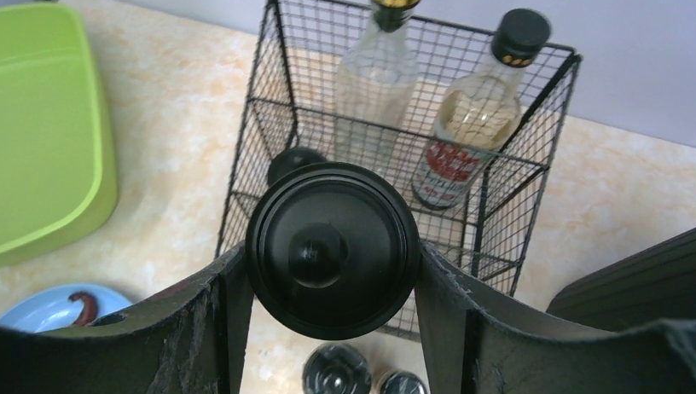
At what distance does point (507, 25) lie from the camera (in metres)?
0.23

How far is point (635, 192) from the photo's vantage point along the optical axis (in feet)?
1.65

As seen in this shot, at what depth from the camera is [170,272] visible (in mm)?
443

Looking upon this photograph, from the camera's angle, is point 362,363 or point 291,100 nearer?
point 362,363

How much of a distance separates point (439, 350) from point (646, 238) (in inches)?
20.49

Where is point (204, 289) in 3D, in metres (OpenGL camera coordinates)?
(-0.036, -0.023, -0.091)

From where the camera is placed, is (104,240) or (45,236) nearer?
(45,236)

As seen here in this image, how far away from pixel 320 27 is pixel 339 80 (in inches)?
11.77

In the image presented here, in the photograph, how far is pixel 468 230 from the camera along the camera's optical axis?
1.553ft

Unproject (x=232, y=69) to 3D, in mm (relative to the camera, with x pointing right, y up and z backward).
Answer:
(-179, 197, -566)

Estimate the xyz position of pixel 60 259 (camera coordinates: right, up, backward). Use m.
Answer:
(-0.352, -0.077, -0.445)

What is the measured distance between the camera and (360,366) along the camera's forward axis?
30.8 centimetres

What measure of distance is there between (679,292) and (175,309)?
31.9 cm

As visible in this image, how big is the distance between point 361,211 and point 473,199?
38.4 centimetres

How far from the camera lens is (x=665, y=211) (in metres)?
0.49

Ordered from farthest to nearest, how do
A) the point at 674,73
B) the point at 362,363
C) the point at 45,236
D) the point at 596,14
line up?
the point at 674,73 → the point at 596,14 → the point at 45,236 → the point at 362,363

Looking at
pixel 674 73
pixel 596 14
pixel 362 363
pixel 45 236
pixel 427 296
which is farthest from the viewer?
pixel 674 73

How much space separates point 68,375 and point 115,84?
622 mm

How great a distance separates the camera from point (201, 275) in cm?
10.3

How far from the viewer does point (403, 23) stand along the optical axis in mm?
245

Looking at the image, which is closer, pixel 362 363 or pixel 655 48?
pixel 362 363

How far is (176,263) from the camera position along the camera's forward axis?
1.469 feet

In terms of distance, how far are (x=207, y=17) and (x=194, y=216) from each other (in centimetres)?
34.1
